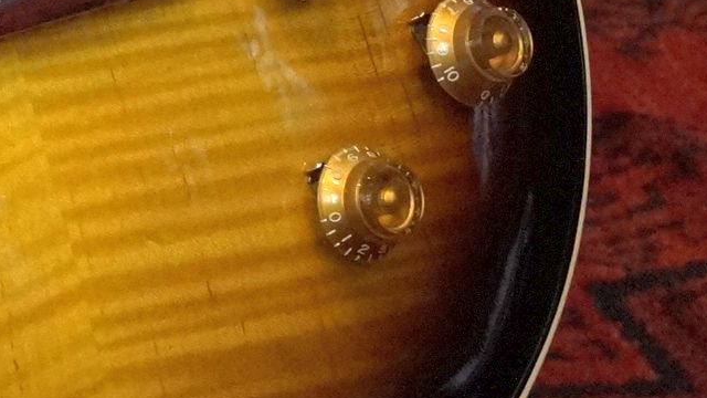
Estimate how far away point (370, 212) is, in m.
1.106
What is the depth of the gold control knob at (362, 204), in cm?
111.2
